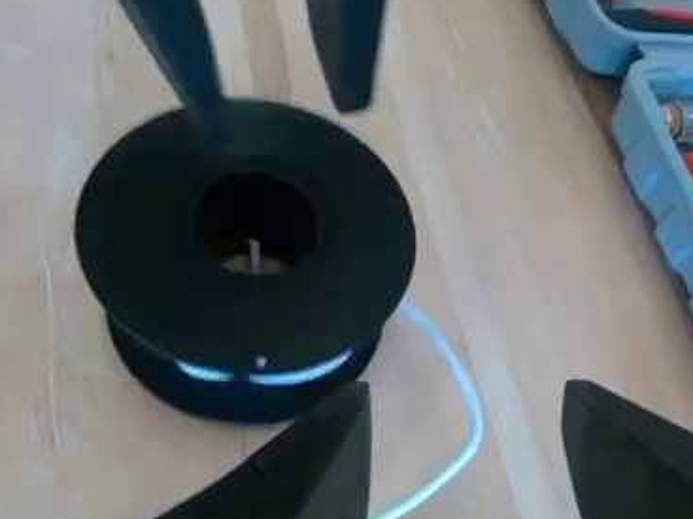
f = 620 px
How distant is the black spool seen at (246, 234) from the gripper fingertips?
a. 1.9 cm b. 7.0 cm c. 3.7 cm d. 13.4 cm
b. 7.0 cm

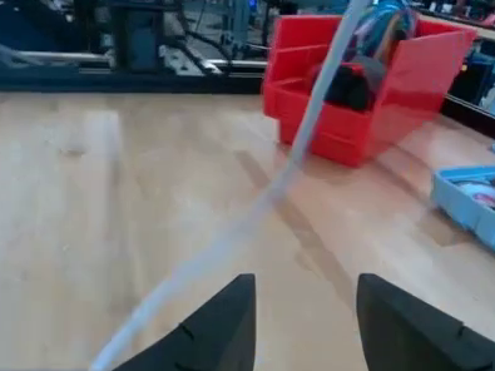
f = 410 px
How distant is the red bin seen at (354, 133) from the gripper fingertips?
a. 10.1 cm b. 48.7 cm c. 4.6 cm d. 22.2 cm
d. 22.2 cm

